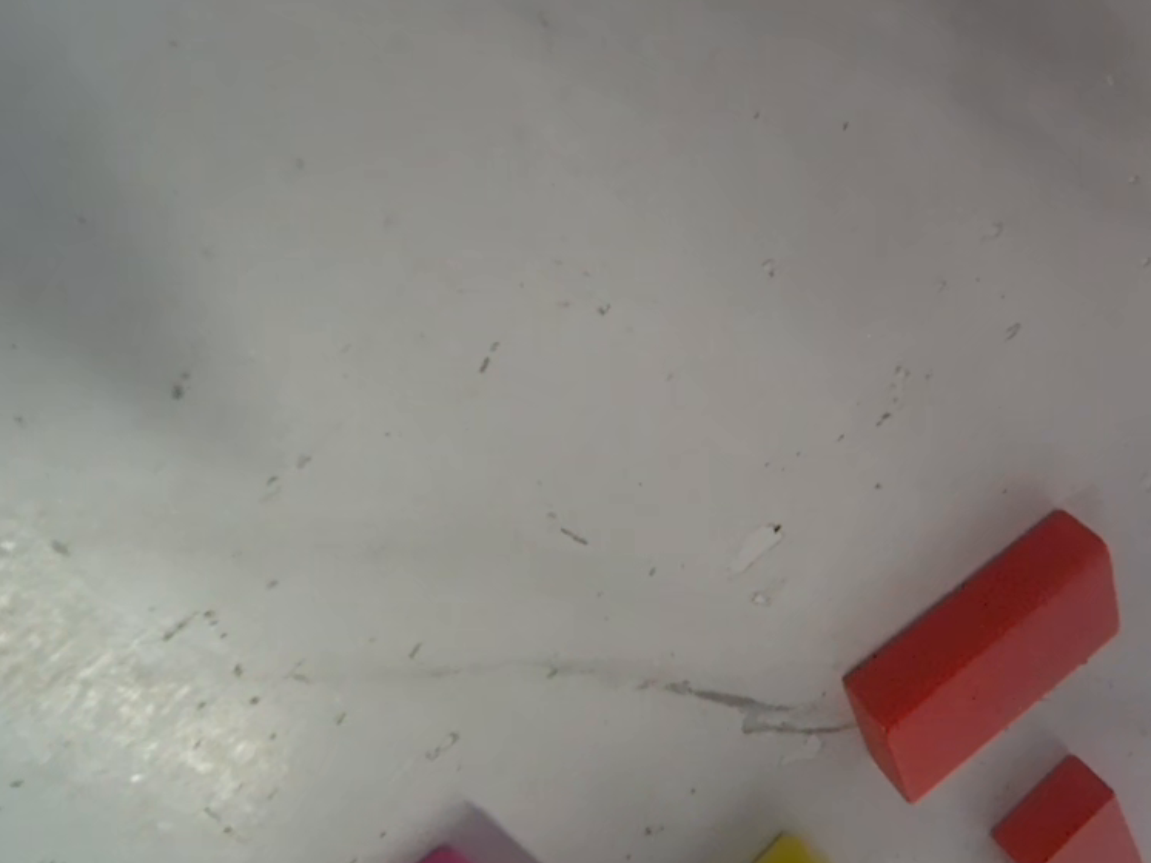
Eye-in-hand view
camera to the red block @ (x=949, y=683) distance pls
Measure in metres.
0.207 m from the camera.
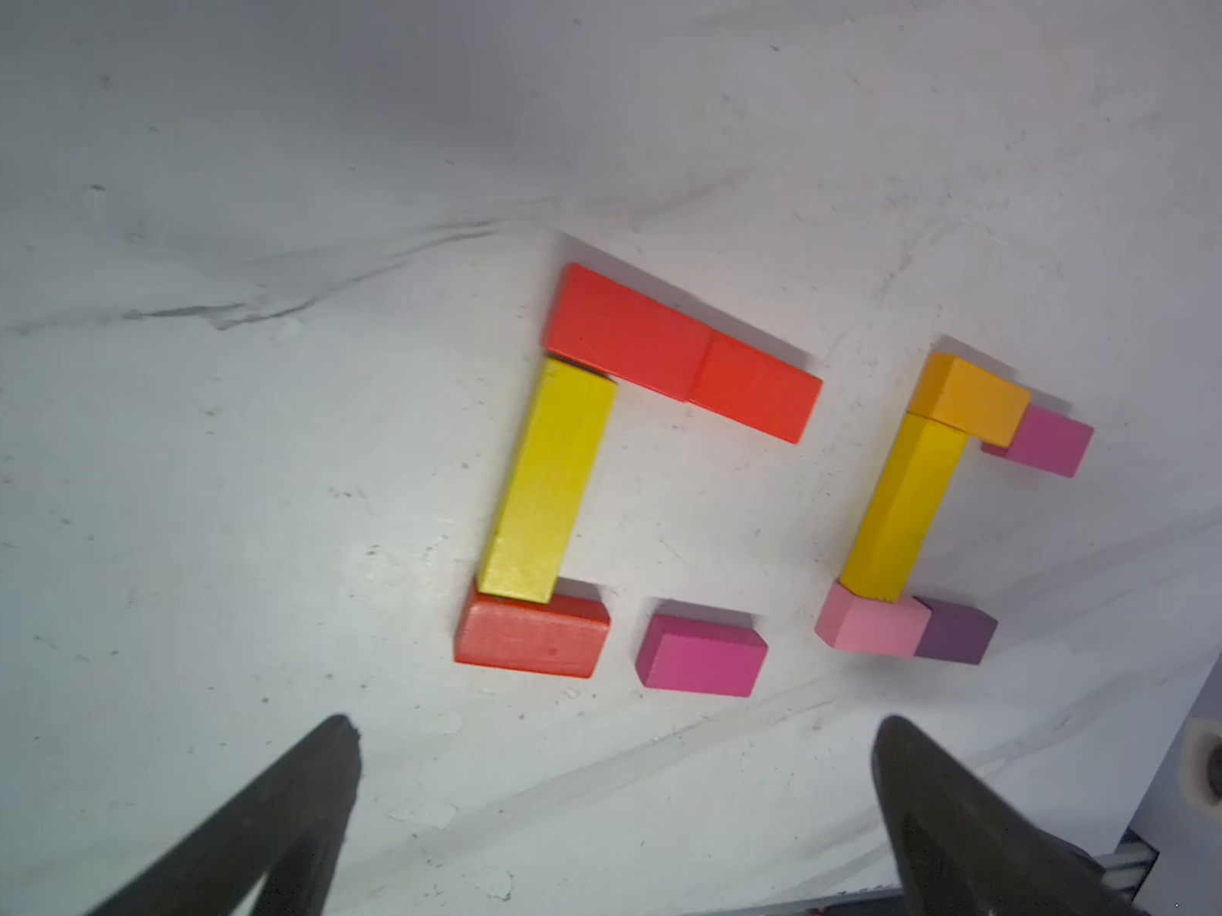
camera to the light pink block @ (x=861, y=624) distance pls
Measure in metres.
0.271 m from the camera.
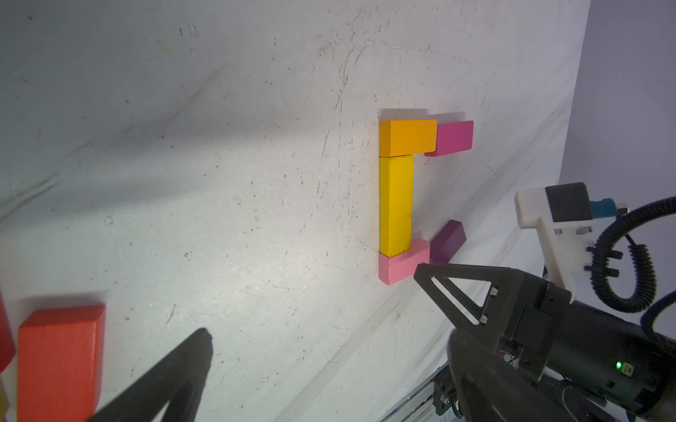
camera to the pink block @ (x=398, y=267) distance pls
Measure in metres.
0.241 m from the camera.
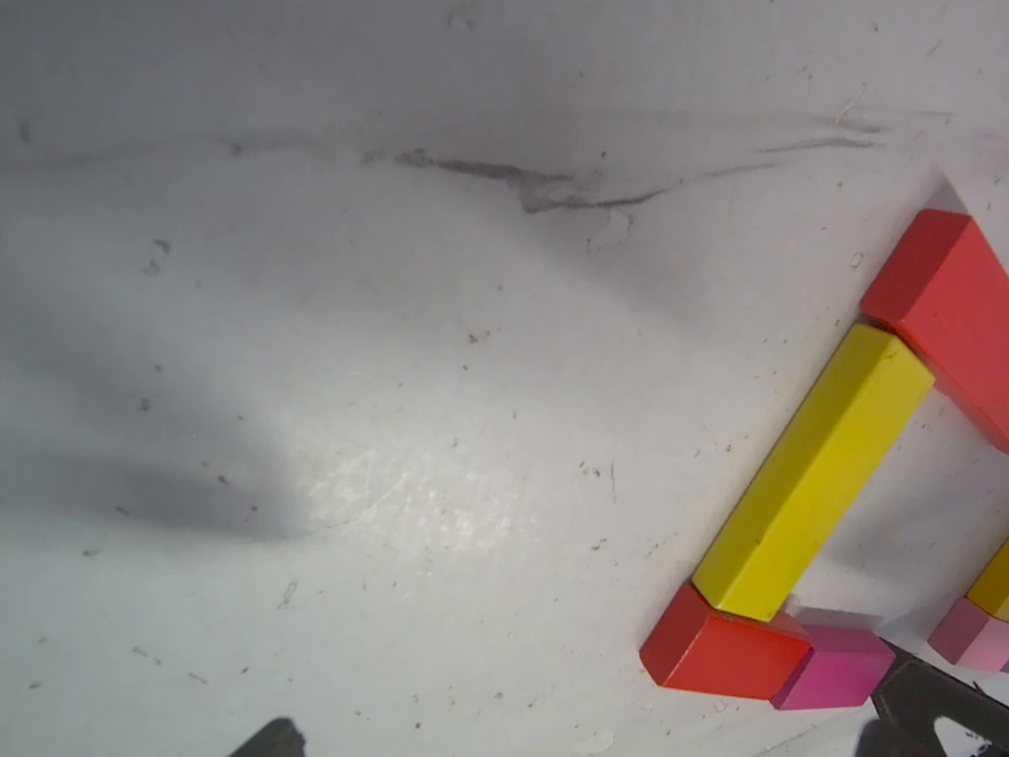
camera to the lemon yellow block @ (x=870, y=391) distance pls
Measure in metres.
0.155 m from the camera.
